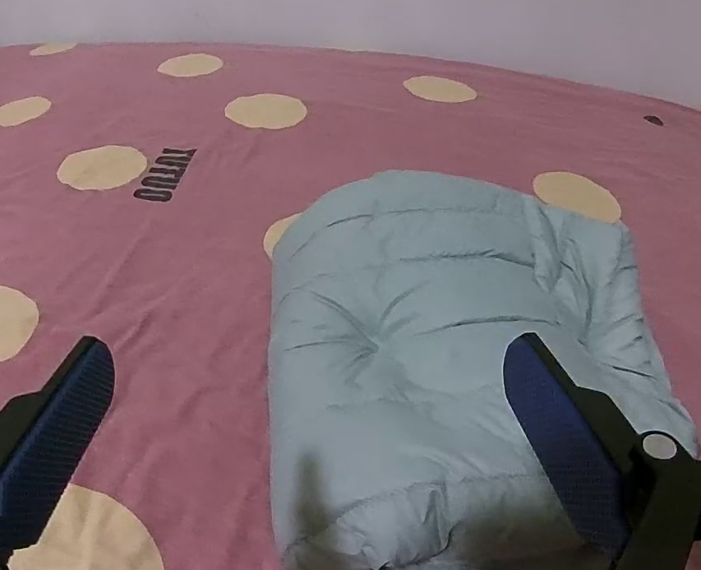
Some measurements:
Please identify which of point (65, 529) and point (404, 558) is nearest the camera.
point (404, 558)
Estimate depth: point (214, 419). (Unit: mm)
299 mm
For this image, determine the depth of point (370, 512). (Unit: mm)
177 mm
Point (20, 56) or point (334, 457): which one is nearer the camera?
point (334, 457)
